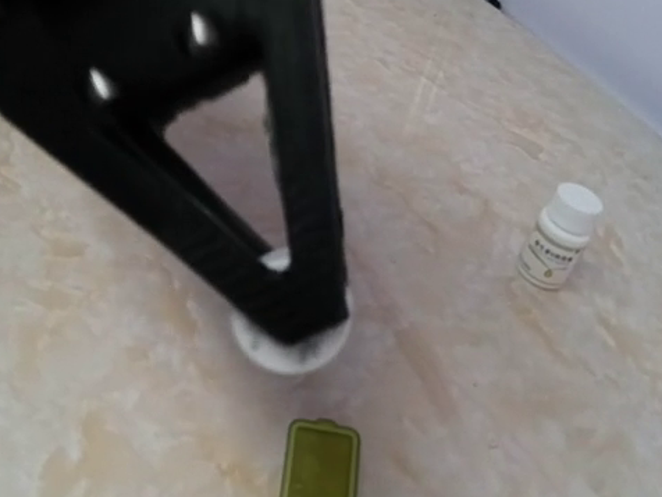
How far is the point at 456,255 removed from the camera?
0.43 m

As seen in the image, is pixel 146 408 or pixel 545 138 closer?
pixel 146 408

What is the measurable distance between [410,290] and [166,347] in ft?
0.47

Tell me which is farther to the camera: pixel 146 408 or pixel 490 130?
pixel 490 130

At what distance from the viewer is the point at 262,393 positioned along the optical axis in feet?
1.03

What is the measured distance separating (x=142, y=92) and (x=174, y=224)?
2.6 cm

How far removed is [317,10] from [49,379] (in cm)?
22.4

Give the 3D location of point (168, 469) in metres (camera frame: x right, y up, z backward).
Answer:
(-0.064, -0.089, -0.272)

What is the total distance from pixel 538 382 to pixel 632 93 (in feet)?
1.57

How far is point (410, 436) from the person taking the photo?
31.6cm

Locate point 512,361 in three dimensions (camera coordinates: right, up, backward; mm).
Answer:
(96, -59, -369)

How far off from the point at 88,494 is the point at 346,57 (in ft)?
1.48

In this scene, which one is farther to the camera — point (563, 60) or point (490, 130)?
point (563, 60)

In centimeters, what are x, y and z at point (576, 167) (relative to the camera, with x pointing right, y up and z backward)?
(19.8, 6.4, -55.7)

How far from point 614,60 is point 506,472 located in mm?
570

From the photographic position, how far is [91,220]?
37.1 cm

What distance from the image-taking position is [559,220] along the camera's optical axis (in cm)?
39.8

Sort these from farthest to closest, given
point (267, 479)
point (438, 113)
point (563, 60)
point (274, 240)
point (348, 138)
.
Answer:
point (563, 60), point (438, 113), point (348, 138), point (274, 240), point (267, 479)

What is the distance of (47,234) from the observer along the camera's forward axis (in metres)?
0.35

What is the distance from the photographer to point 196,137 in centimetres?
45.6

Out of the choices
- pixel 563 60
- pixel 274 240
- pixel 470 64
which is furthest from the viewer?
pixel 563 60

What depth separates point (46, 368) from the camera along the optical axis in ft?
0.96

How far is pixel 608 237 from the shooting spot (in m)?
0.49
